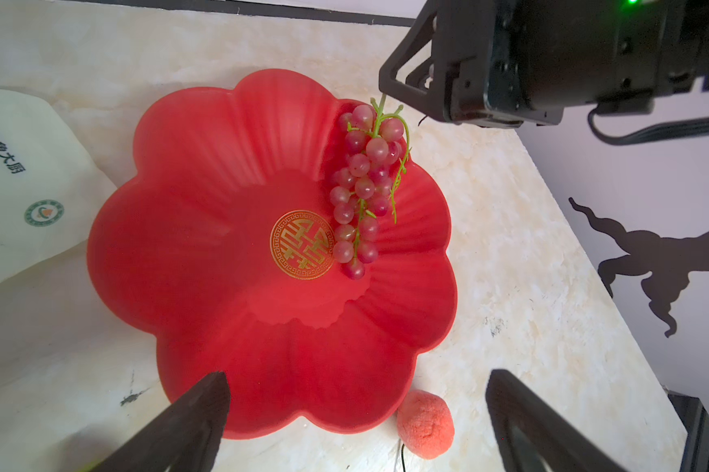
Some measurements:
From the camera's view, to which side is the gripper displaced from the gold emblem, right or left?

Right.

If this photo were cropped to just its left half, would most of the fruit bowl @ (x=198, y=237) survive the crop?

Yes.

